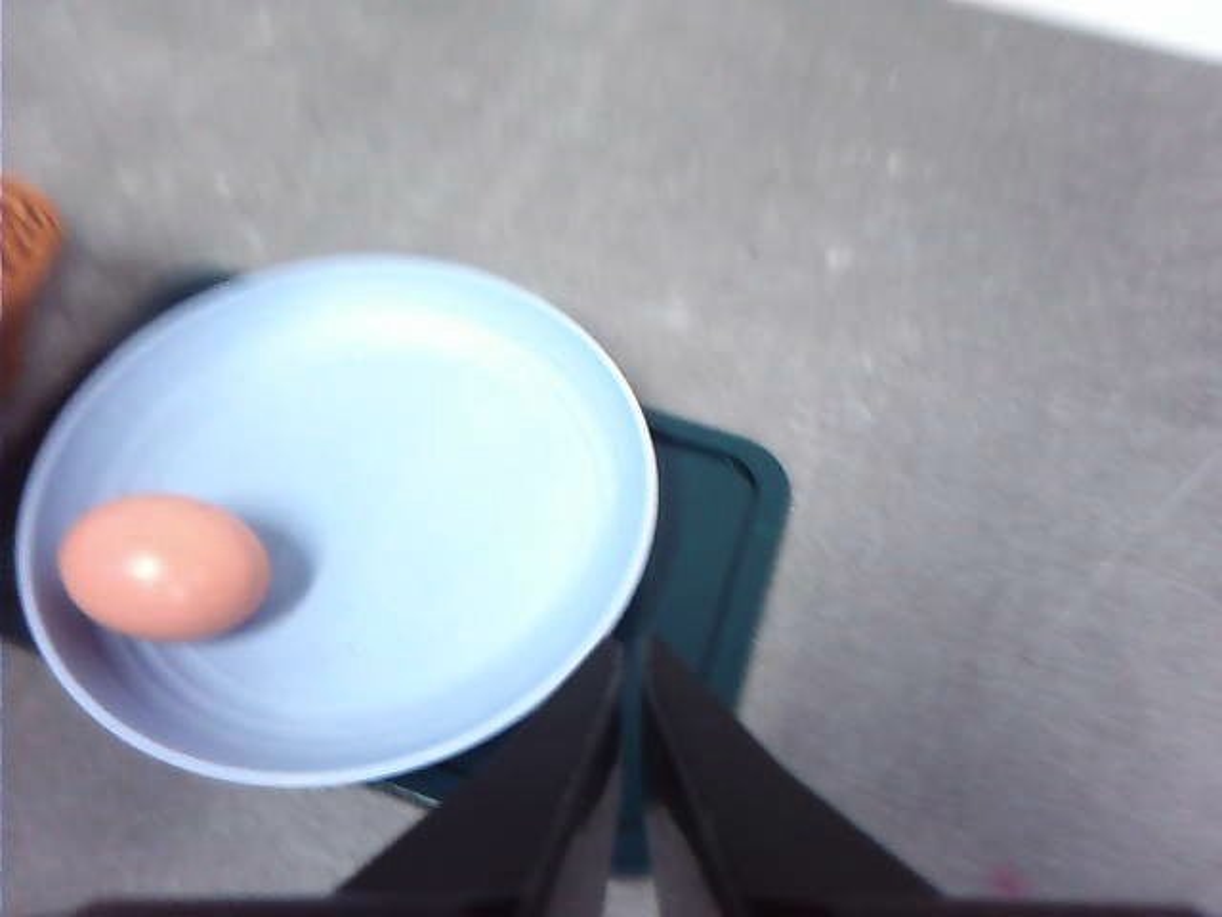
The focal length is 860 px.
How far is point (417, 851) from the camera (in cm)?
7.1
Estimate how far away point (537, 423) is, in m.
0.33
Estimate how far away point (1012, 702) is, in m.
0.29
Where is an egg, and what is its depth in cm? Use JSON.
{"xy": [159, 564], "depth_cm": 24.4}
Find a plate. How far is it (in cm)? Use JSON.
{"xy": [430, 447], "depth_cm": 31.8}
